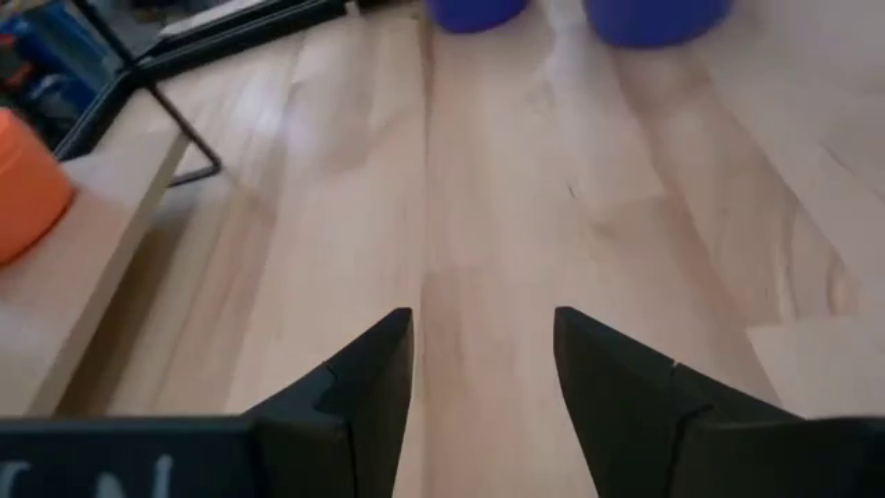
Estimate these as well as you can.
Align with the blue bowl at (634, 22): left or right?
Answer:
right
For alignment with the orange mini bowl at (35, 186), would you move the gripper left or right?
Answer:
left
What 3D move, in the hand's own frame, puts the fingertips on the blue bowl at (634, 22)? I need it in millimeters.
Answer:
right by 114, up by 99 and forward by 233
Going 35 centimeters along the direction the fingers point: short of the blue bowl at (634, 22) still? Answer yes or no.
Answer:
No
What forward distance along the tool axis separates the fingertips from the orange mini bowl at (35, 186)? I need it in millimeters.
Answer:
210
